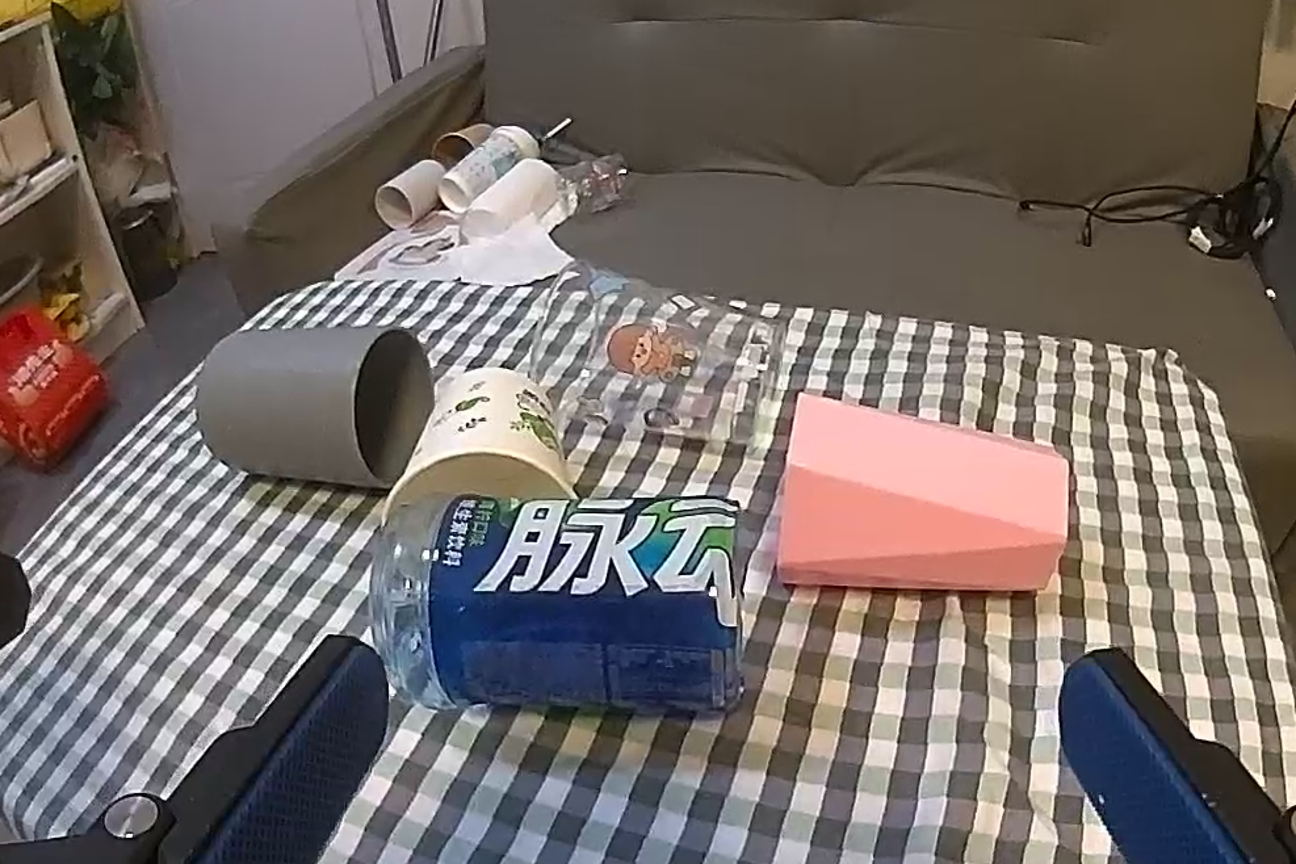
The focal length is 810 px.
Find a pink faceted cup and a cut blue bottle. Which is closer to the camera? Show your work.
Pink faceted cup: pixel (919, 504), depth ≈ 25.6 cm
Cut blue bottle: pixel (571, 603), depth ≈ 21.8 cm
Compare the depths: 21.8 < 25.6
Closer: cut blue bottle
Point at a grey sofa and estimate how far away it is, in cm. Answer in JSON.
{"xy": [860, 58], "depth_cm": 102.4}
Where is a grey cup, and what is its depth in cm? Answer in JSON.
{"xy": [309, 406], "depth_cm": 30.9}
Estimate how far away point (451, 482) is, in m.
0.257
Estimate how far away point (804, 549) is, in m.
0.264
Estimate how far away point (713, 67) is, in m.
1.088
